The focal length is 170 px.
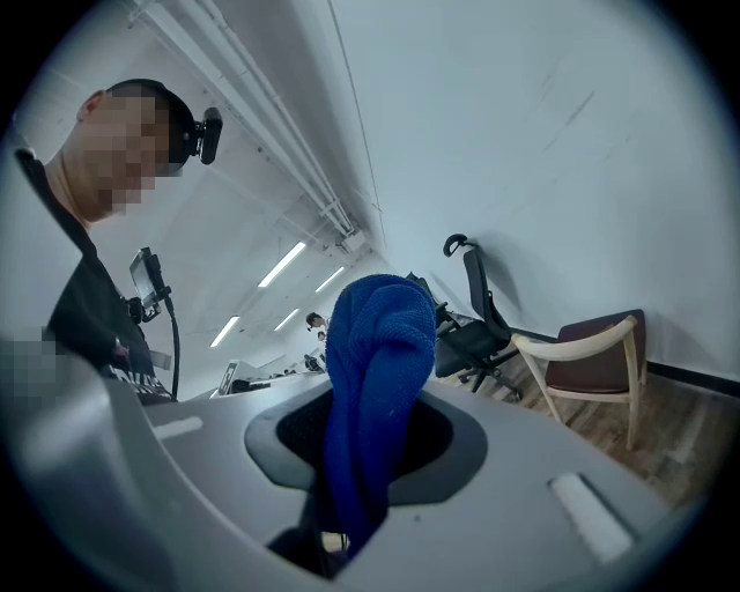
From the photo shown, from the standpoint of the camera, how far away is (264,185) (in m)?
2.285

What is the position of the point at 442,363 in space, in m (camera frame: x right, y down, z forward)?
(0.504, 0.507, 1.135)

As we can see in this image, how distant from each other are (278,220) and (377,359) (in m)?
3.750

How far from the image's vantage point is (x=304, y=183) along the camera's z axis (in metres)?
1.916

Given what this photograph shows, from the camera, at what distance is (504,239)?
86.9cm

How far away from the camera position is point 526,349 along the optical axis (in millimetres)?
454

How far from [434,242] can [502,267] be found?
0.854 meters

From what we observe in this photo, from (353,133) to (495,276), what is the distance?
1832mm

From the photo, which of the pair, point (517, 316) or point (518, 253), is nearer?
point (518, 253)

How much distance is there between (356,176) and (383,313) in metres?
2.630

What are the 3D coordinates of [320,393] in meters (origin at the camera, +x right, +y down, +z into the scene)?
(-0.024, 0.048, 0.074)

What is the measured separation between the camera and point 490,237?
0.974 metres

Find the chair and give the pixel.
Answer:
(596, 353)

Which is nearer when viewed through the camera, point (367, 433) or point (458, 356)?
point (367, 433)

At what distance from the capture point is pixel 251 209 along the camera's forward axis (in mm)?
2439

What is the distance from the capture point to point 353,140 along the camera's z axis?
1449 mm

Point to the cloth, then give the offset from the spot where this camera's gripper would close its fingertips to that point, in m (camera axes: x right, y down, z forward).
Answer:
(377,382), offset (0.010, -0.014, -0.035)

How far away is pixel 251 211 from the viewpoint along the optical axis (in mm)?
2451

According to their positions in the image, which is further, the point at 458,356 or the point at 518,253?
the point at 458,356
